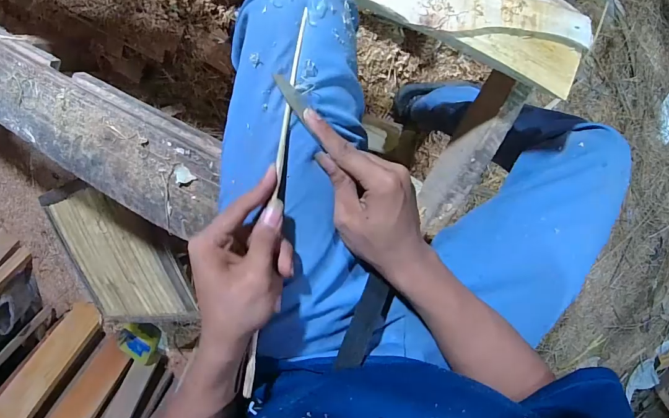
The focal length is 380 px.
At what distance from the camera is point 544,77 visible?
383mm

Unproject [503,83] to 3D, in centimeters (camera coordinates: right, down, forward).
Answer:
(26.7, -18.5, 52.6)

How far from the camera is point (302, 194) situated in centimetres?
33.1

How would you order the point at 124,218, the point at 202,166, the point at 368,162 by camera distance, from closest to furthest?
1. the point at 368,162
2. the point at 202,166
3. the point at 124,218

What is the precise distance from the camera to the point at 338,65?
1.060 ft

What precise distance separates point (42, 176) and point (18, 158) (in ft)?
0.554

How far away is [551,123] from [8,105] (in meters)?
0.886

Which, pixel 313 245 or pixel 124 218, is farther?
pixel 124 218

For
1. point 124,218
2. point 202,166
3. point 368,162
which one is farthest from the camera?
point 124,218

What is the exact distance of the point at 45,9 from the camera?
753mm

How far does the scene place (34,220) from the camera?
1.122 meters

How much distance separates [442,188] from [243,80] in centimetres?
34.1

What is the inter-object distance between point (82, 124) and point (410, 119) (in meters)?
0.677

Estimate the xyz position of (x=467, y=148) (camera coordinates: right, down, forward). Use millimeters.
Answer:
(195, -84, 525)

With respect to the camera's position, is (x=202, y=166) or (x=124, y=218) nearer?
(x=202, y=166)

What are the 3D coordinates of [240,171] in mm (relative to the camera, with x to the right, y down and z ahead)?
(-84, -33, 333)

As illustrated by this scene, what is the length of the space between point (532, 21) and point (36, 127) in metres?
0.716

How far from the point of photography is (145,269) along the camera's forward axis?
814mm

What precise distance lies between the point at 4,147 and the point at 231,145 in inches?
55.72

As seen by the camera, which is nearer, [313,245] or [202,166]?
[313,245]

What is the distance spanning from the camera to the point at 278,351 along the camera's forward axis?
14.51 inches

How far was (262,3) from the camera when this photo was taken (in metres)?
0.308

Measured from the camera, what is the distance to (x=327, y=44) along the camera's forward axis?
1.033ft
